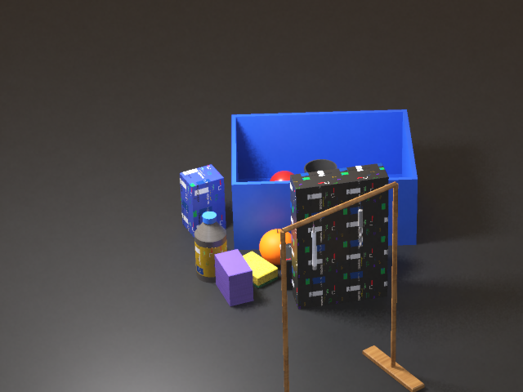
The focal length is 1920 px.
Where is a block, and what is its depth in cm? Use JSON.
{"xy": [234, 278], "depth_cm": 399.8}
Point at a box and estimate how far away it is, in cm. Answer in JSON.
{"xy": [202, 196], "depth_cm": 420.8}
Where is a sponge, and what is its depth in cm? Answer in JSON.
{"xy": [261, 269], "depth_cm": 409.4}
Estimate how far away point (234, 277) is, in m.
3.997
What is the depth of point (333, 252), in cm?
396.0
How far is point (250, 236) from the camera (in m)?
4.192
